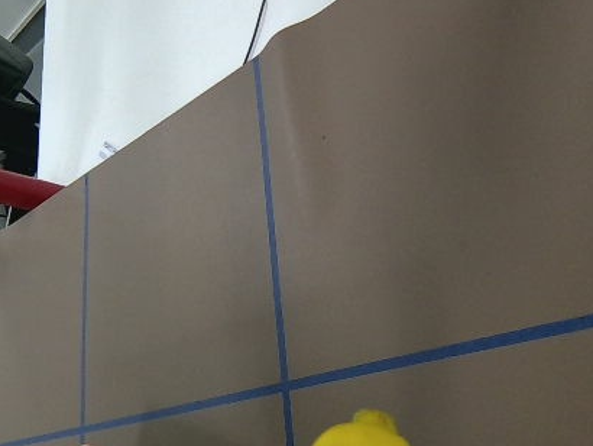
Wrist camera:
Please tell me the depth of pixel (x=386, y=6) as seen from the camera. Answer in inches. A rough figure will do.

27 inches

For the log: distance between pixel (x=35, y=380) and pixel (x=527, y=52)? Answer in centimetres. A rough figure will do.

88 centimetres

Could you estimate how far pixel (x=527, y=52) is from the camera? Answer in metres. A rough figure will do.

0.57 metres

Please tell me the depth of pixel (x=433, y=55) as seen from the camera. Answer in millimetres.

639 millimetres

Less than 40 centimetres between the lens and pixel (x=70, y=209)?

no

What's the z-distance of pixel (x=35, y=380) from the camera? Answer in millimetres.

1060 millimetres

